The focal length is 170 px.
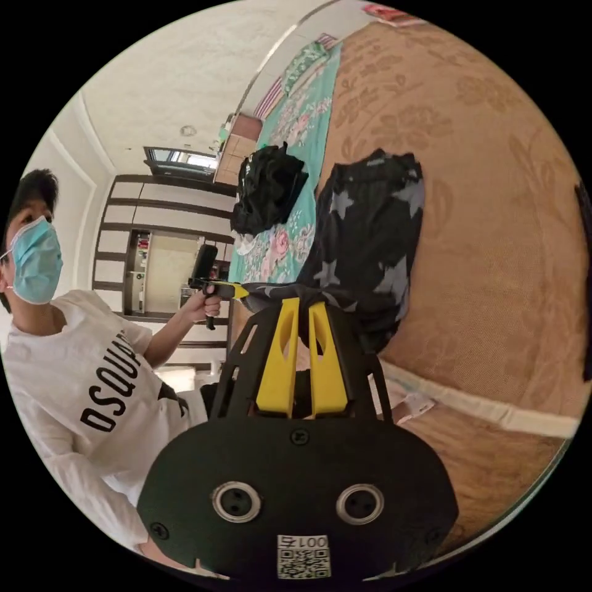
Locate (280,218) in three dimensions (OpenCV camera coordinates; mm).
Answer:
(-77, -334, 651)

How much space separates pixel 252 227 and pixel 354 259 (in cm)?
80.8

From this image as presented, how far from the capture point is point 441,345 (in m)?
0.210

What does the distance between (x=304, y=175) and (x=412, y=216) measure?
0.488 meters

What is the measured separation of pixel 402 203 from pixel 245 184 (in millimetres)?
900

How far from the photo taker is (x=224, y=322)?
3.565 metres

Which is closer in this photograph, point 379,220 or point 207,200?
point 379,220

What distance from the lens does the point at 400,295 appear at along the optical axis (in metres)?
0.271

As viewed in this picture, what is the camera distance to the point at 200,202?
2.927 metres

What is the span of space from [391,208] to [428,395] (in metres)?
0.338

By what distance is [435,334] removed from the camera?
221 millimetres

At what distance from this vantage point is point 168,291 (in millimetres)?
3117

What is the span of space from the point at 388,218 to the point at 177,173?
13.082 ft

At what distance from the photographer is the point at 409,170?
0.760ft

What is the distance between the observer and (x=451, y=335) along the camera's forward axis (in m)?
0.199

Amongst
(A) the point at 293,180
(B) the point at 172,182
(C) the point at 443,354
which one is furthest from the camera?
(B) the point at 172,182

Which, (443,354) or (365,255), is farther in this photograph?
(365,255)

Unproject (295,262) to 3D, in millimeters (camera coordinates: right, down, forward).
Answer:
(-14, -133, 579)

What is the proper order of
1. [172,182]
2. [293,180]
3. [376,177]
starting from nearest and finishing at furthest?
[376,177] → [293,180] → [172,182]

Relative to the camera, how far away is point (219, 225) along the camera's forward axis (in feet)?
10.751

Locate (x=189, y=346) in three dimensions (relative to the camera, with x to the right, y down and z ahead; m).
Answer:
(-2.321, 0.954, 3.168)

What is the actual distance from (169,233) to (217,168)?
1843mm

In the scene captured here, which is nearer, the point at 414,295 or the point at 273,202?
the point at 414,295
